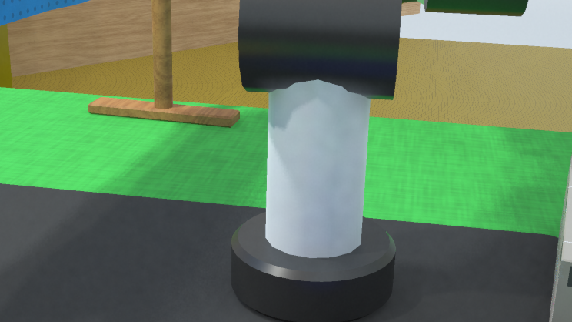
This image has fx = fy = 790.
> Guess how far the point at x=370, y=233 is from the lens. (in meters)
0.505 metres
> Farther one, the point at x=304, y=160 or the point at x=224, y=270?
the point at x=224, y=270
> Is the point at x=79, y=226 nearer the camera than the point at x=288, y=154 is?
no
> depth of the point at x=563, y=171
(in meters)
0.727 metres
